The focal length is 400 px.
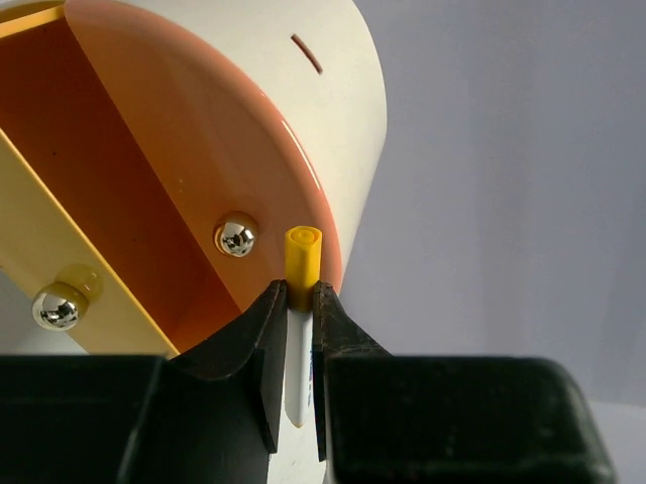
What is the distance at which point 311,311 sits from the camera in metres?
0.143

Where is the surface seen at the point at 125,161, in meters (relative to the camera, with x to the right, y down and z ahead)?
(-0.128, -0.057, 0.266)

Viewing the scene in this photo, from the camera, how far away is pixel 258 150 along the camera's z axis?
6.76 inches

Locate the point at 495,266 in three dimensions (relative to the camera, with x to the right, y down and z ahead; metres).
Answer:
(0.314, 0.037, 0.690)

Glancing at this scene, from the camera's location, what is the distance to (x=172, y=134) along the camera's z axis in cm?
17.6

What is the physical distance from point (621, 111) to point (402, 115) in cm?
26.3

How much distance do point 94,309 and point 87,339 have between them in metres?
0.037

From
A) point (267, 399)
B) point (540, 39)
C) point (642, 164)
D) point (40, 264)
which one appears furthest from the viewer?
point (642, 164)

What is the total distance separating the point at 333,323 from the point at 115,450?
0.073 metres

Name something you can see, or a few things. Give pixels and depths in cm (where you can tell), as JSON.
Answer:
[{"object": "yellow drawer", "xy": [40, 253], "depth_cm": 17.6}, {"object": "white stick", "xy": [300, 364], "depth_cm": 15.5}, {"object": "orange drawer", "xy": [152, 171]}, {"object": "shiny knob", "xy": [237, 239], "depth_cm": 19.4}]

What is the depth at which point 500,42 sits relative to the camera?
467 millimetres

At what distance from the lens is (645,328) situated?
679 mm

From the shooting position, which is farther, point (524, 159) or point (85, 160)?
point (524, 159)

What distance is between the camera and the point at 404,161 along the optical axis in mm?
608

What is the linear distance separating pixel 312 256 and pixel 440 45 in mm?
461

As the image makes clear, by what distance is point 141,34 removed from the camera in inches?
5.88

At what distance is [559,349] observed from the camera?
30.53 inches

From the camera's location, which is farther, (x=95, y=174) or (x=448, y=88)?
(x=448, y=88)
